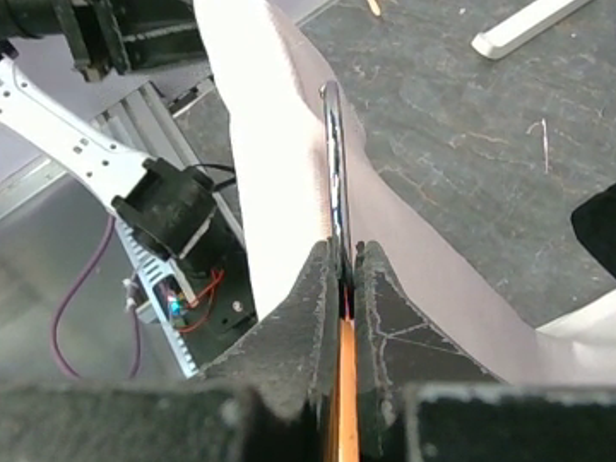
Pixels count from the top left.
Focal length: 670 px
**Question:** How much further from the camera does the point at column 55, row 279 appear to be than the point at column 281, row 112 (cm)?
**Answer:** By about 60.4cm.

**Question:** Tell me if the point at column 170, row 368 is nearer to the camera than 30cm.
**Answer:** Nope

**Question:** Depth of the point at column 223, row 266 from the viewer (cm)?
**Answer:** 73.2cm.

**Question:** depth of the point at column 175, row 101
Answer in cm.
**Answer:** Its depth is about 94.6cm.

**Question:** Camera-to-point at column 577, row 53 range (cm)?
**Answer:** I'd estimate 72.1cm.

**Question:** Depth reading at the point at column 592, row 52 (cm)?
**Answer:** Depth: 71.4cm.

